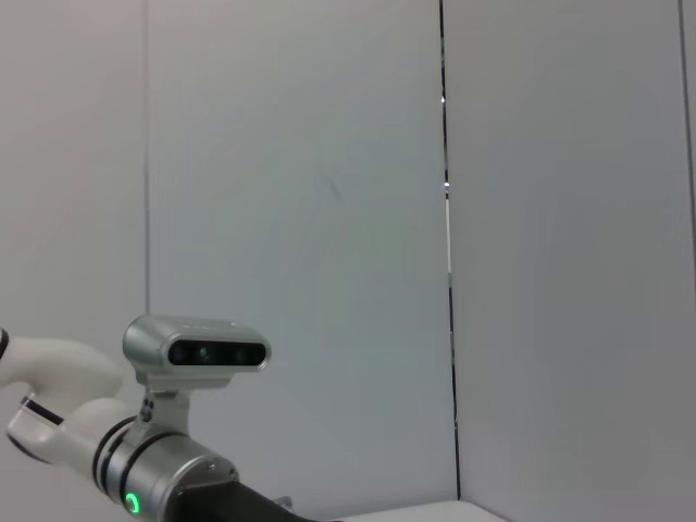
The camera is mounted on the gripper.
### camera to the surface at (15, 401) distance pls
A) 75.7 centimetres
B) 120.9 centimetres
A

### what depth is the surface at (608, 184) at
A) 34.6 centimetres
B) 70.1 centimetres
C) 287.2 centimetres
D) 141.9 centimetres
B

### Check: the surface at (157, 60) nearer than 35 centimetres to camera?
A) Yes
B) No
B

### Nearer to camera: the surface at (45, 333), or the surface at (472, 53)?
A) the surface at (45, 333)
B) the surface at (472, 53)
A

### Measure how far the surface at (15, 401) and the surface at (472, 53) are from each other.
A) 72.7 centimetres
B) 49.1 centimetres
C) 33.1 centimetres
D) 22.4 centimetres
A

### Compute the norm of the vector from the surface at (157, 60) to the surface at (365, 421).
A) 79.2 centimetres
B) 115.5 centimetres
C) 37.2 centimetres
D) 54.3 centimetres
D

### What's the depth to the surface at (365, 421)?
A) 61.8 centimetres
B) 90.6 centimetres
B

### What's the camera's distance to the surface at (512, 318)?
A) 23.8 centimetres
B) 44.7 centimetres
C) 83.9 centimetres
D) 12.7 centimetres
C

